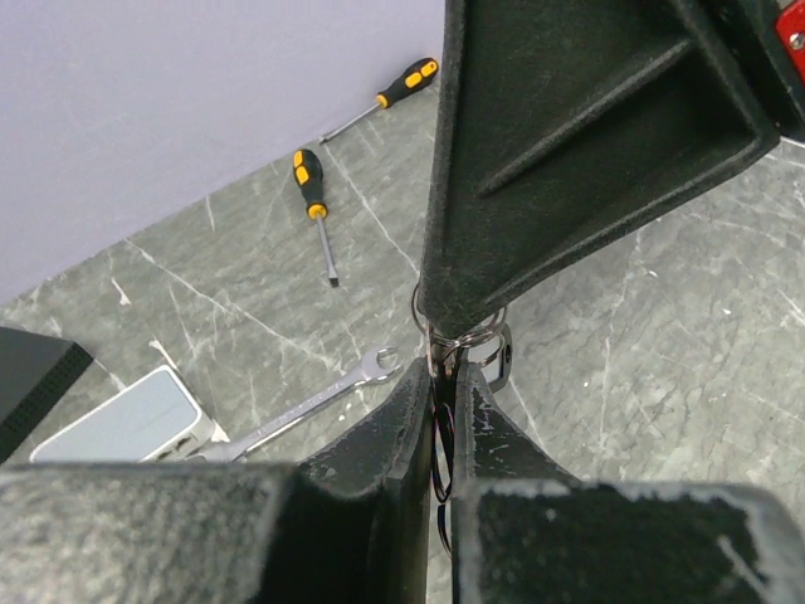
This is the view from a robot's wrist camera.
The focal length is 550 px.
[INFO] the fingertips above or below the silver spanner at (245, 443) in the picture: above
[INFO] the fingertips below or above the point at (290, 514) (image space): above
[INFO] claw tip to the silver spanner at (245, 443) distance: 30 centimetres
